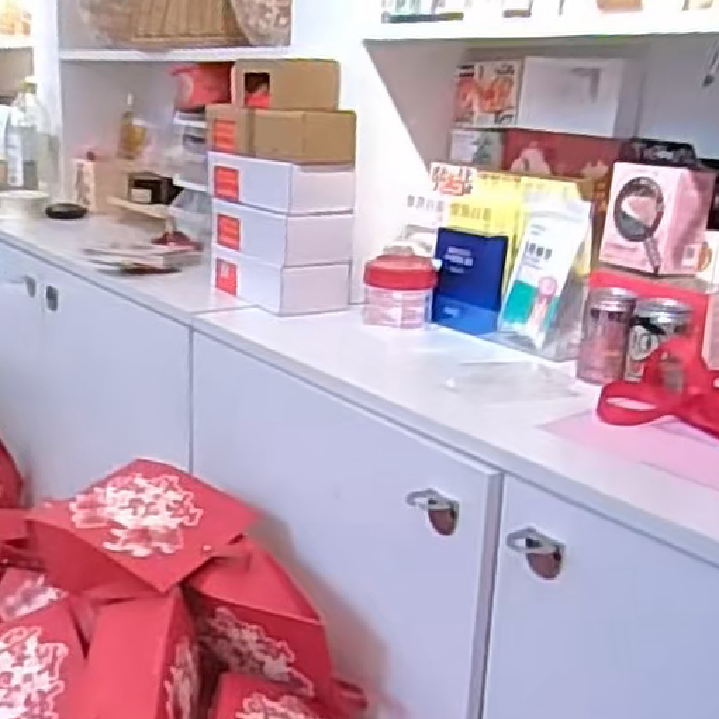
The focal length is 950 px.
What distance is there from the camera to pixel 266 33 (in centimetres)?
126.3

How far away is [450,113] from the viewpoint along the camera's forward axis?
123.4cm

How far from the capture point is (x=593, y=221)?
3.305 ft

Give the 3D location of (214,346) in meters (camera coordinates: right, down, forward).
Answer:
(-0.169, -0.015, 1.101)

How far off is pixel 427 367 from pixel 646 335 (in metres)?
0.275

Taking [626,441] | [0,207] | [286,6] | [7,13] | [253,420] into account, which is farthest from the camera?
[7,13]

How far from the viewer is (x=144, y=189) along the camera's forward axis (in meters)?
1.655

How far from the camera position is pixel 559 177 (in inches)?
43.11

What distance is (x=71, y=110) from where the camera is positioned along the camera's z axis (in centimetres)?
185.2

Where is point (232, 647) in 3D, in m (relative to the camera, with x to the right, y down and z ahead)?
(-0.124, 0.282, 0.923)

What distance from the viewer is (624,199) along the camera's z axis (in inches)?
37.65

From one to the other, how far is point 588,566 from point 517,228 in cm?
47.6

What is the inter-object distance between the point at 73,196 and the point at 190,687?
128.8cm

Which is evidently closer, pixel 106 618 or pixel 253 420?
pixel 106 618

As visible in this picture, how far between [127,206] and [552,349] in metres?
1.053

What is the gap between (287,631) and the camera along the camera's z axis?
2.887 feet

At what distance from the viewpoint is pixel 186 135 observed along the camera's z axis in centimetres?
152.8

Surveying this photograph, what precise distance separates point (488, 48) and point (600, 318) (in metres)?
0.424

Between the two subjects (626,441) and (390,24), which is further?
(390,24)

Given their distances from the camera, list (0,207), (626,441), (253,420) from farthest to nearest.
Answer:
(0,207) > (253,420) > (626,441)

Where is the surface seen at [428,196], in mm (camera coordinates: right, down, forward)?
(85, -202, 1180)

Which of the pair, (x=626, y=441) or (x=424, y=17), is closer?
(x=626, y=441)

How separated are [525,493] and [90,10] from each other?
1.382m
